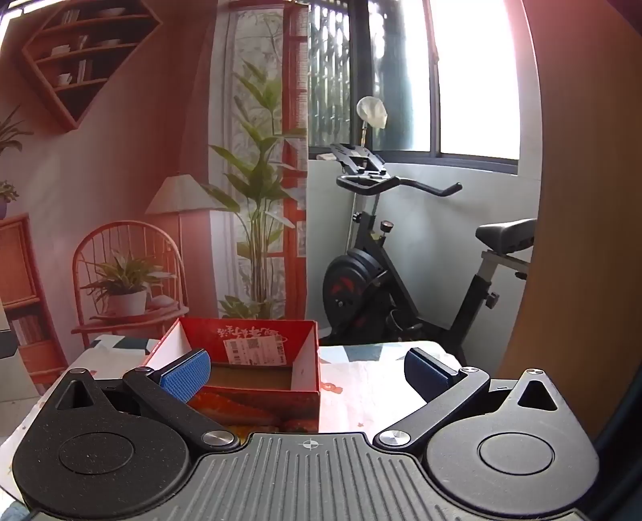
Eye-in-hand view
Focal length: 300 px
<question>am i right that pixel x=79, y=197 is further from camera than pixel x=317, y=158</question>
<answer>Nope</answer>
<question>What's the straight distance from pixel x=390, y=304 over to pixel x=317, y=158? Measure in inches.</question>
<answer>34.7 inches</answer>
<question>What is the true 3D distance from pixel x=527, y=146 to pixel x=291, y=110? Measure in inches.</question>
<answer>36.6 inches</answer>
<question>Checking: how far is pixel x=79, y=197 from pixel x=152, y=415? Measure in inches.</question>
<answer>40.2 inches</answer>
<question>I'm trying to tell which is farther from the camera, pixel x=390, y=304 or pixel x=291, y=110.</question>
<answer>Pixel x=390, y=304</answer>
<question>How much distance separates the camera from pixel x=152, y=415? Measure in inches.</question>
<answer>2.6 inches</answer>
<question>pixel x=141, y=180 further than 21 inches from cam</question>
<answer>Yep</answer>
